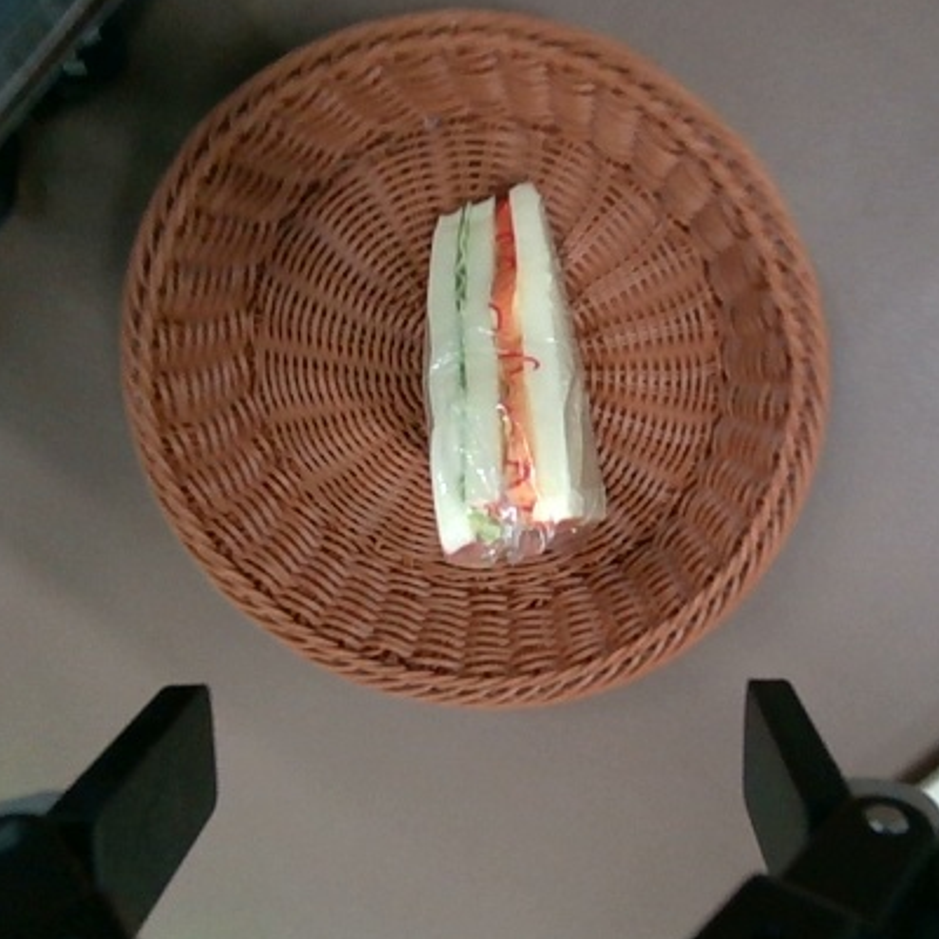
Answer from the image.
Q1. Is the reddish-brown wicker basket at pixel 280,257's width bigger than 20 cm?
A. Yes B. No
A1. A

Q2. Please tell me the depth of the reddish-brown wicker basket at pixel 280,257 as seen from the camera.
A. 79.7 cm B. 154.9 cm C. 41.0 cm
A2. C

